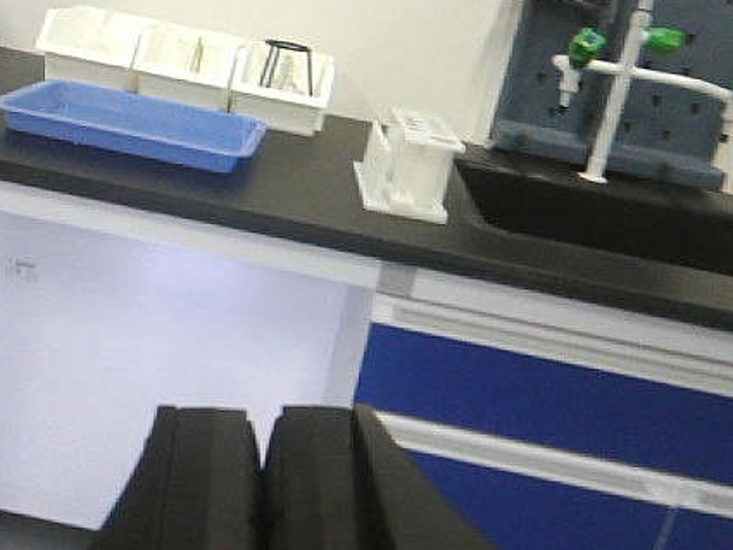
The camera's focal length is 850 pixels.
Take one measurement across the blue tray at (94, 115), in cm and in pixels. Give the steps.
Actual size ≈ 33.1 cm
Endpoints: (0, 96), (256, 149)
Apparent size = sqrt((256 - 0)^2 + (149 - 96)^2) = 261 px
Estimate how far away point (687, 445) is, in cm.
97.0
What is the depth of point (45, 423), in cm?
144.7
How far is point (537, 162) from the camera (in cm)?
147.7
